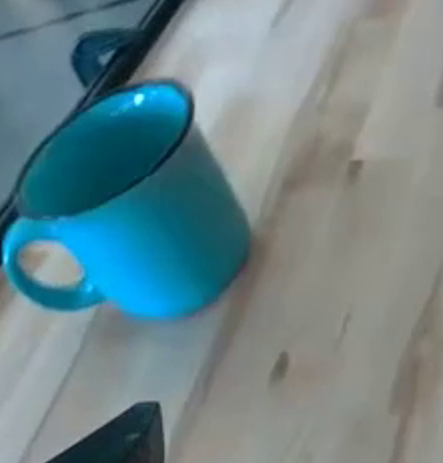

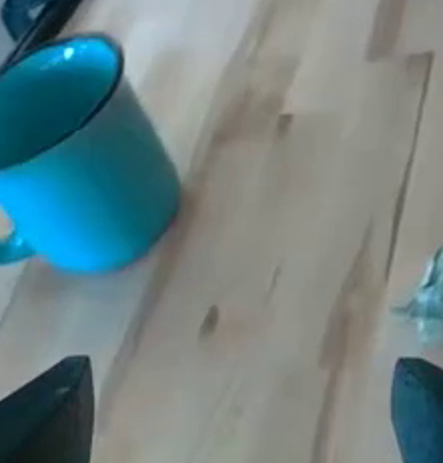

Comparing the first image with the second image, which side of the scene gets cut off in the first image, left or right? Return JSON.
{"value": "right"}
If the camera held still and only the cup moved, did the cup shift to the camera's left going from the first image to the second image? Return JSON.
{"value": "yes"}
